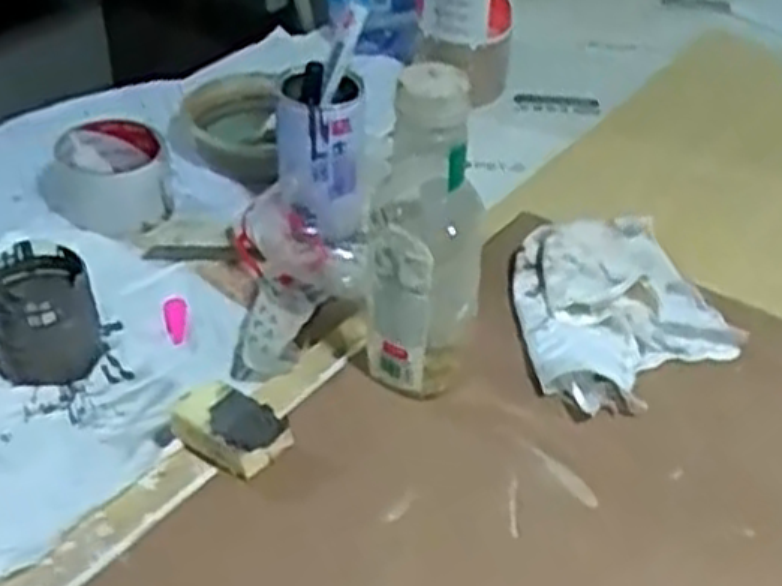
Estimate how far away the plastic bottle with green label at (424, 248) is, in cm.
62.1
